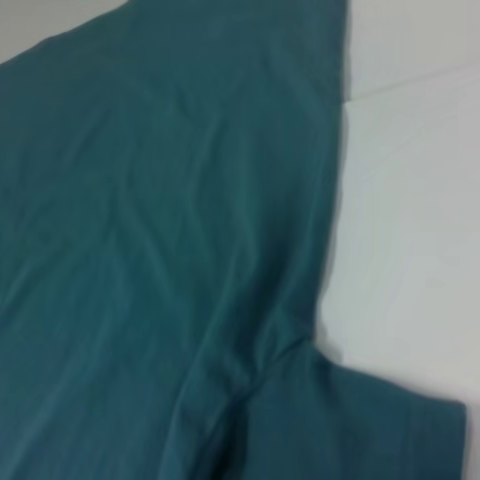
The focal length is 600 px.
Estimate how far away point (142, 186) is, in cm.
43.0
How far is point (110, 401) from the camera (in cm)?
32.4
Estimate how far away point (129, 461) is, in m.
0.29
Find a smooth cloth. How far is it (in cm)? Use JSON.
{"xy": [86, 260], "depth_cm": 41.2}
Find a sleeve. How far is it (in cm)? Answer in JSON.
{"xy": [320, 420], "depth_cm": 25.7}
